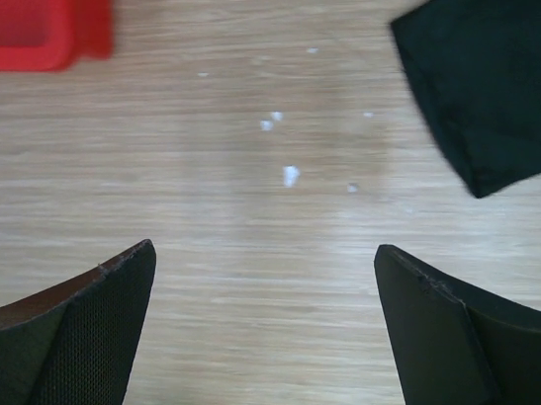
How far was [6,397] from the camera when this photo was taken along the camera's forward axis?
0.210 ft

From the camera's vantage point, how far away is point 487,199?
27.4 centimetres

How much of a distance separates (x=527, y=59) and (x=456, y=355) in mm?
240

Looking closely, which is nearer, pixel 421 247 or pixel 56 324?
pixel 56 324

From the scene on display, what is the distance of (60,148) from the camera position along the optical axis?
0.315 meters

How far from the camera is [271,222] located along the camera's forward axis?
0.989 feet

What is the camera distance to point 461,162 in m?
0.267

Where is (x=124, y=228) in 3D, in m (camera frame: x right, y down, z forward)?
(-0.121, 0.022, 0.321)

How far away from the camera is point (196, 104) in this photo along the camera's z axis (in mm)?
292

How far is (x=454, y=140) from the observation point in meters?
0.264

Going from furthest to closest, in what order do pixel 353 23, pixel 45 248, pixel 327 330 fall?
pixel 45 248
pixel 327 330
pixel 353 23

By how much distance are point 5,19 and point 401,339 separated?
0.353 m

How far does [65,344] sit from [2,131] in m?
0.309

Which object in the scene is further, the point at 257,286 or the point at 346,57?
the point at 257,286

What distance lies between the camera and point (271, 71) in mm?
279

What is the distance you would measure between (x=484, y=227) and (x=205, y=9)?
25.5 centimetres

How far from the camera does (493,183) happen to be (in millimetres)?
267

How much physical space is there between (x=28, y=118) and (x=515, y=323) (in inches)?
13.96

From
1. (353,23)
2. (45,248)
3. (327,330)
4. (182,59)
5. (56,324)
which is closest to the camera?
(56,324)

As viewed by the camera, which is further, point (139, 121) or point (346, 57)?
point (139, 121)

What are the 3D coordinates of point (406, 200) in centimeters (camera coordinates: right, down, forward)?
(10.0, -0.2, 28.2)

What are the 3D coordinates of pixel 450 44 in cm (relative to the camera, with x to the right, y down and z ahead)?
(11.9, -10.4, 25.3)

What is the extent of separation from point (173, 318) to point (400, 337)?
250 mm
